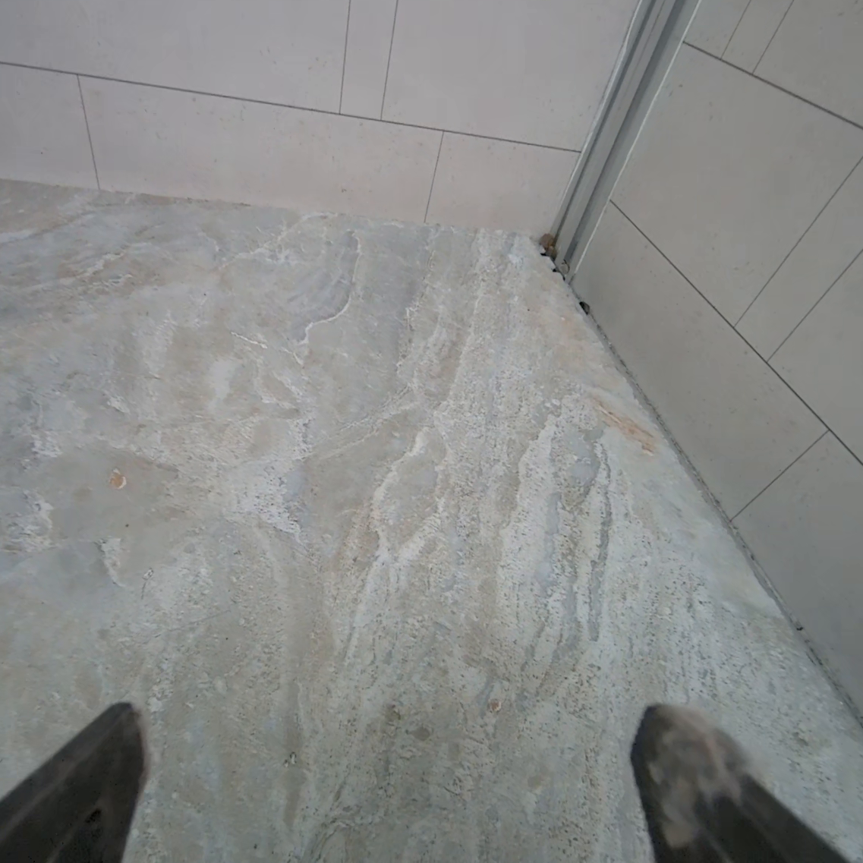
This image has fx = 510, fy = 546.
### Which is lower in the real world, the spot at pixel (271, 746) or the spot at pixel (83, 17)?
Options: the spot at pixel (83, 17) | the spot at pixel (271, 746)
the spot at pixel (271, 746)

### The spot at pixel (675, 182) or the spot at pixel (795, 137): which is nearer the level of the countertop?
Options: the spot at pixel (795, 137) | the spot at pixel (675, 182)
the spot at pixel (675, 182)

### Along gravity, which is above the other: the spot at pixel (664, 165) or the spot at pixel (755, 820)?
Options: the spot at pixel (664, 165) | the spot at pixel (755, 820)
the spot at pixel (755, 820)

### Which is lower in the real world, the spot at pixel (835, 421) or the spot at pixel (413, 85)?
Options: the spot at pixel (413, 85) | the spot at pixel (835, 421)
the spot at pixel (835, 421)

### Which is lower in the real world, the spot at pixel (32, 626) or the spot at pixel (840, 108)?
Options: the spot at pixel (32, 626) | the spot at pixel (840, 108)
the spot at pixel (32, 626)

